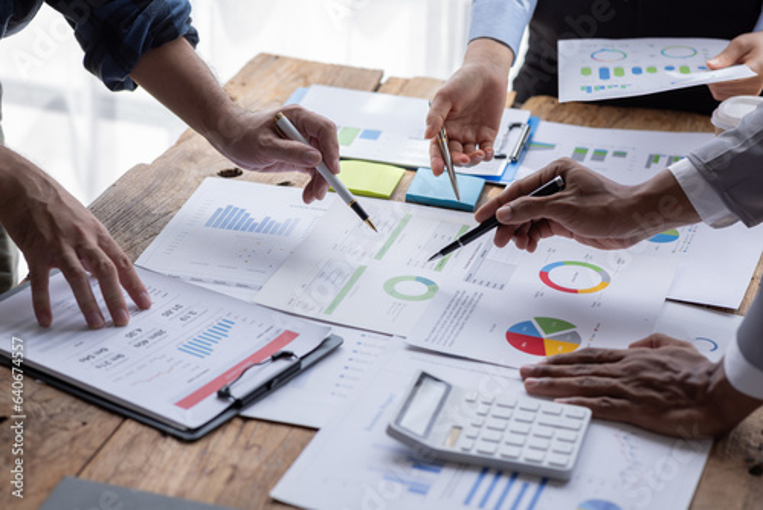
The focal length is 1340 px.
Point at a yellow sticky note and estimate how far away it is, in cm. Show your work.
Position in the image: (370, 177)
Endpoints: (339, 174), (399, 180)
Size in the image = √((399 − 339)² + (180 − 174)²) = 60 px
Actual size ≈ 6.1 cm
Distance = focal length × actual size / size in the image = 1340 × 6.1 / 60 = 136.2 cm
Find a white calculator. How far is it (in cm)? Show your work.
Position in the image: (490, 428)
Endpoints: (395, 414), (582, 443)
Size in the image = √((582 − 395)² + (443 − 414)²) = 189 px
Actual size ≈ 14.2 cm
Distance = focal length × actual size / size in the image = 1340 × 14.2 / 189 = 100.7 cm
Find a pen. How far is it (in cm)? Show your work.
Position in the image: (493, 220)
Endpoints: (428, 261), (563, 179)
Size in the image = √((563 − 428)² + (261 − 179)²) = 158 px
Actual size ≈ 14.3 cm
Distance = focal length × actual size / size in the image = 1340 × 14.3 / 158 = 121.3 cm
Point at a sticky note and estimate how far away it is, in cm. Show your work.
Position in the image: (444, 190)
Endpoints: (408, 188), (481, 193)
Size in the image = √((481 − 408)² + (193 − 188)²) = 73 px
Actual size ≈ 7.3 cm
Distance = focal length × actual size / size in the image = 1340 × 7.3 / 73 = 134.0 cm
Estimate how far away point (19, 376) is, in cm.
107.8
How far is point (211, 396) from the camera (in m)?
1.051
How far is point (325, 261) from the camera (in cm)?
123.1
